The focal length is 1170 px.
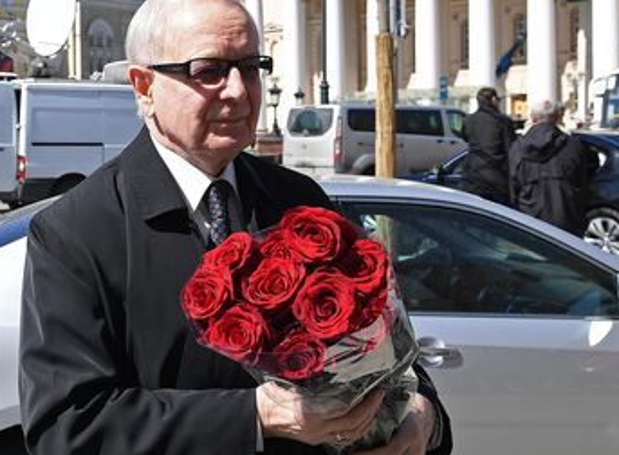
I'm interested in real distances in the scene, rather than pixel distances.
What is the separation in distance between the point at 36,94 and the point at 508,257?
740 inches

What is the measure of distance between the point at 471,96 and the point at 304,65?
17700 mm

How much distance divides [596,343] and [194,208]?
9.40 feet

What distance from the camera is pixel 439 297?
15.5 ft

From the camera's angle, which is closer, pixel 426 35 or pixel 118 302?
pixel 118 302

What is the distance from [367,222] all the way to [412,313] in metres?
0.45

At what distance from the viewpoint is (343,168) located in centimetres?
3034

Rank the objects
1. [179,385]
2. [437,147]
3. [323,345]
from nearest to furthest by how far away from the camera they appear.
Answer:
[323,345]
[179,385]
[437,147]

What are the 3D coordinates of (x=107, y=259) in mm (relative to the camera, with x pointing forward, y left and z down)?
(1983, 342, 53)

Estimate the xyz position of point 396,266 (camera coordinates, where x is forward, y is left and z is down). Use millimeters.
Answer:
(4763, -350, 155)

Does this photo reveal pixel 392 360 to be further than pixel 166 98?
No

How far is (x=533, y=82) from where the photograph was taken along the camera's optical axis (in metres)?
61.7

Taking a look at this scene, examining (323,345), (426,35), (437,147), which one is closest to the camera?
(323,345)

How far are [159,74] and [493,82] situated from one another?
65169mm

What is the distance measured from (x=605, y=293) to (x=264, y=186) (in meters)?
2.88

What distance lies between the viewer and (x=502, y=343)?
4.54 m

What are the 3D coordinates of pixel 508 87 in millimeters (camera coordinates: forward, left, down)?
(67721, -11520, -8129)

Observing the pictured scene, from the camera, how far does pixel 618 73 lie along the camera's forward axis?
39.6 meters

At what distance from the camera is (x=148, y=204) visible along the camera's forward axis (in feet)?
6.60

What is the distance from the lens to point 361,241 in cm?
181

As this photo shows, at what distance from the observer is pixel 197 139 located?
2110mm

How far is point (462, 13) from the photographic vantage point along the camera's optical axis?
72708 millimetres
